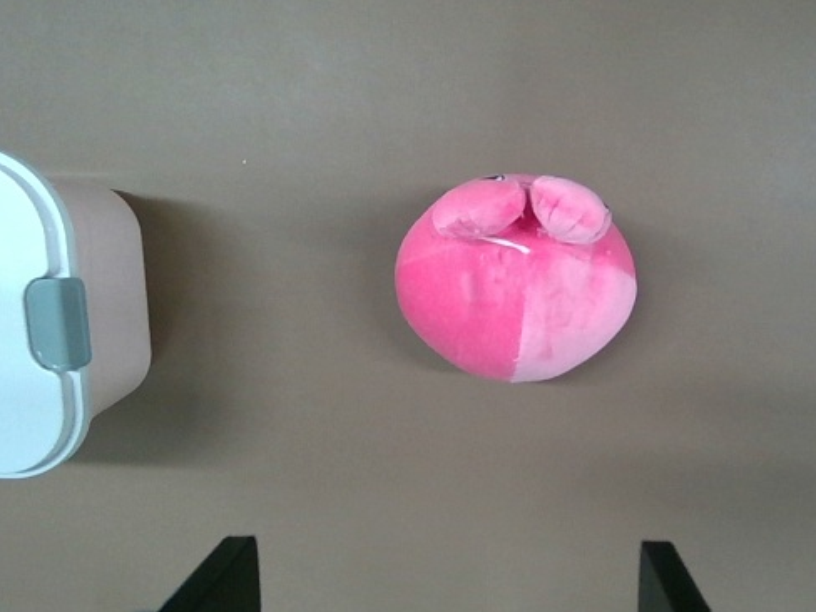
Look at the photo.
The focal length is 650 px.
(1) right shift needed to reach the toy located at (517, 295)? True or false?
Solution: True.
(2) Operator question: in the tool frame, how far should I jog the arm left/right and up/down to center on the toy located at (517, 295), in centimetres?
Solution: 2.6 cm to the right, 4.5 cm up.
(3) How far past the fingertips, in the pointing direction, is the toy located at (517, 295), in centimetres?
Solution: ~28.9 cm.
